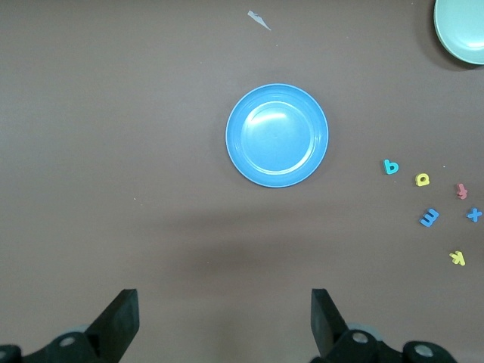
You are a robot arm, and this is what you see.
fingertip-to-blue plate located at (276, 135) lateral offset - 7.3 cm to the right
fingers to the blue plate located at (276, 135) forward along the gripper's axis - 42.5 cm
